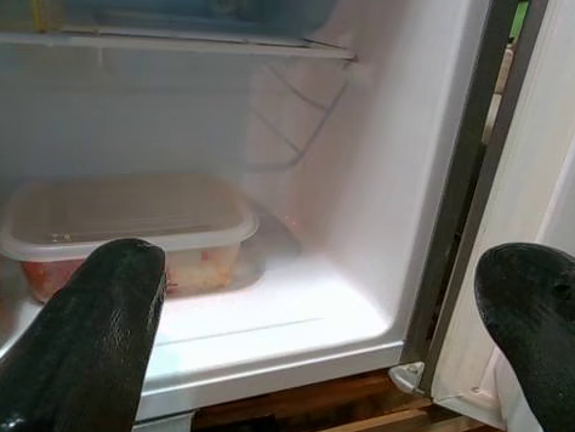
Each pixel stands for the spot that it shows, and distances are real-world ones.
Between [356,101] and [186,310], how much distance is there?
205mm

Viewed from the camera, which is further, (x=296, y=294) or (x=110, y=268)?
(x=296, y=294)

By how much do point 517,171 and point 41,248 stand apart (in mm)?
283

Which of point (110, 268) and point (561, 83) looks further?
point (561, 83)

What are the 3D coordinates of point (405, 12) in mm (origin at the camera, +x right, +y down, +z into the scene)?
(75, -129, 313)

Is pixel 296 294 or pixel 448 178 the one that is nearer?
pixel 448 178

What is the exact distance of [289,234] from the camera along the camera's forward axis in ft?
1.588

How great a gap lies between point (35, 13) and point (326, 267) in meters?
0.284

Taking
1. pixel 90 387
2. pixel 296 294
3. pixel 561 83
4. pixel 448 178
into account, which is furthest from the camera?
pixel 296 294

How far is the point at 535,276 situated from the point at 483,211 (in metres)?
0.203

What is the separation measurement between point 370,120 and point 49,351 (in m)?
0.328

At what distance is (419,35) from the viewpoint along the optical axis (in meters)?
0.305

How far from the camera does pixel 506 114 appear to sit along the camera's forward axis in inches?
9.95

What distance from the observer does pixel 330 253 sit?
43.4 centimetres

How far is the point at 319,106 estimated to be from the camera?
0.434 meters

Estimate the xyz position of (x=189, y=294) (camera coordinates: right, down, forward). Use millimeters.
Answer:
(-76, 61, 379)

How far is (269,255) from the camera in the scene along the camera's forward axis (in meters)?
0.446

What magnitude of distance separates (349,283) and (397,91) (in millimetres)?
158

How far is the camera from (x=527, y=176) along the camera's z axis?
0.797 ft

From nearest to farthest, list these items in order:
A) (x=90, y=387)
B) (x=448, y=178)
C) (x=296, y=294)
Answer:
1. (x=90, y=387)
2. (x=448, y=178)
3. (x=296, y=294)

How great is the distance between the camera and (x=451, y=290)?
303mm

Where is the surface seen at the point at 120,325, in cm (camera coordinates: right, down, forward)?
(-2.5, 1.6, 7.3)

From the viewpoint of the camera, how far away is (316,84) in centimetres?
43.0
